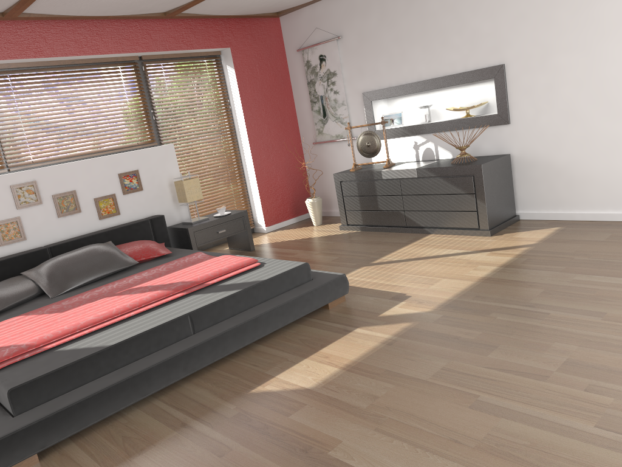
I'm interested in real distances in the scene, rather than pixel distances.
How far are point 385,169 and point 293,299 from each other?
91.0 inches

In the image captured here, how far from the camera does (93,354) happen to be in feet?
8.50

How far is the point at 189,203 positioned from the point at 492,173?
10.2 ft

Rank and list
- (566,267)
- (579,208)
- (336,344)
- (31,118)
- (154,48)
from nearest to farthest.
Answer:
(336,344) < (566,267) < (579,208) < (31,118) < (154,48)

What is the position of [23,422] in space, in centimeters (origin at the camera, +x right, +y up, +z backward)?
(-122, -80, -228)

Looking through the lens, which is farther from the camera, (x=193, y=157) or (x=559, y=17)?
(x=193, y=157)

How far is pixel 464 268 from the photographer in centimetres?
382

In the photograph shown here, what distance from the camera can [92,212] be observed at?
483 centimetres

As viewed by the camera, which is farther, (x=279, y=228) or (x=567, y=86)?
(x=279, y=228)

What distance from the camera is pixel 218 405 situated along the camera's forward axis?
8.24ft

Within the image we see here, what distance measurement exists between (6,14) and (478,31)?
3.80 m

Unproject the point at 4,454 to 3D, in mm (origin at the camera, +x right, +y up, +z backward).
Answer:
(-1245, -897, -2188)

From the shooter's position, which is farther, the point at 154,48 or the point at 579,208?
the point at 154,48

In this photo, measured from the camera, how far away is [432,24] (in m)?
4.99

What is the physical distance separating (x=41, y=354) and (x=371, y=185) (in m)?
3.42

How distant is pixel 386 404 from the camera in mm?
2276

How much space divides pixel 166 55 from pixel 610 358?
4.88 meters

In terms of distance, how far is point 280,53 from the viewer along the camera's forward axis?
639cm

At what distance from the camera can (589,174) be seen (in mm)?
4359

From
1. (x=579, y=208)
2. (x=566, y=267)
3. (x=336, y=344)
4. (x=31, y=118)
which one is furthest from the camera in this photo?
(x=31, y=118)

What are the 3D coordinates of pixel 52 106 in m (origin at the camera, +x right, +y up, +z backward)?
(-2.32, 1.13, -4.83)

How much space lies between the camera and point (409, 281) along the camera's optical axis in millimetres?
3758

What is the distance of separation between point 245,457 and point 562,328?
166cm
